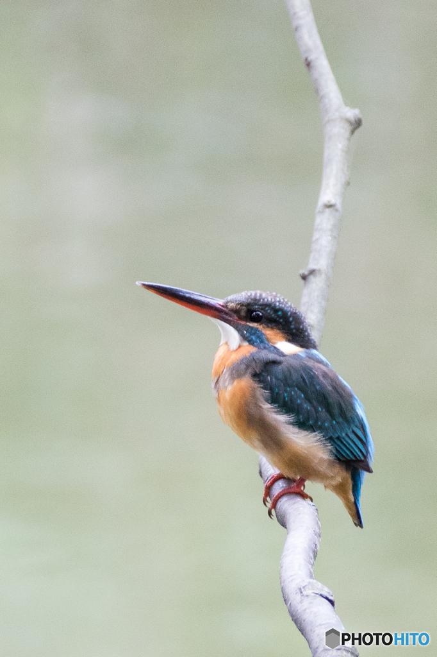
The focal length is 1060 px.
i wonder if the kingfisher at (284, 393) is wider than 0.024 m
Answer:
Yep.
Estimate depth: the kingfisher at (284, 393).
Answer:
Around 44 cm.
